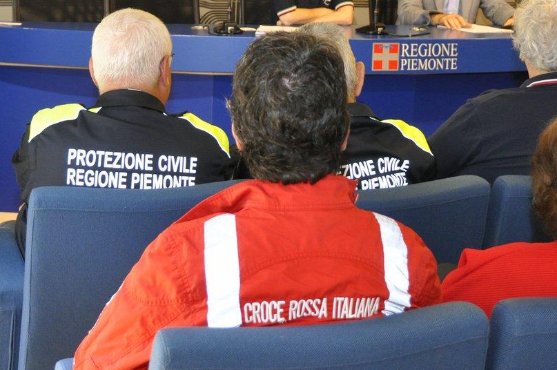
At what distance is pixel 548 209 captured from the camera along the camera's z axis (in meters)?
1.66

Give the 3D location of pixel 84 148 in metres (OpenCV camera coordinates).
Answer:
(-0.42, -0.08, 2.07)

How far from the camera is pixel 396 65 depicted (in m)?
4.01

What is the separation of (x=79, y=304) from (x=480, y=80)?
2954mm

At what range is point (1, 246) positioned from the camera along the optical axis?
2246 mm

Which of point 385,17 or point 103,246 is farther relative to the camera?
point 385,17

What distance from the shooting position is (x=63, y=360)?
165 cm

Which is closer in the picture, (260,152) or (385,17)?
(260,152)

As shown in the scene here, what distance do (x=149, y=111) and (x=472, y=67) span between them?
233 centimetres

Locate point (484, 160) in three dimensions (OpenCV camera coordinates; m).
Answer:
(0.55, -0.06, 2.45)

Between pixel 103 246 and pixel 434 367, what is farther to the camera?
pixel 103 246

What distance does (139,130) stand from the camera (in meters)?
2.09

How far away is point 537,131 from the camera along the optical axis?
2.44 meters

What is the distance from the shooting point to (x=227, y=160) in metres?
2.16

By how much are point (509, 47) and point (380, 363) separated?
10.7ft

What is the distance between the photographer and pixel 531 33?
2.78m

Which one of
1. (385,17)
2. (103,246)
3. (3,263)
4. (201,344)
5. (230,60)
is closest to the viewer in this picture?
(201,344)

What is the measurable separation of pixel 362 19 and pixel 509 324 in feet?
17.0

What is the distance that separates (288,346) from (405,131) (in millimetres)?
1333

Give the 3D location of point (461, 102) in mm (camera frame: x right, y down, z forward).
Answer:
(878, -395, 4403)

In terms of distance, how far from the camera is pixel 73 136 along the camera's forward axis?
2.07 meters

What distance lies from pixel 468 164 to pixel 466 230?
0.49 metres

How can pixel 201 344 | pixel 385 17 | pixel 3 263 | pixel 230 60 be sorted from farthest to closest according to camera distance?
pixel 385 17 → pixel 230 60 → pixel 3 263 → pixel 201 344
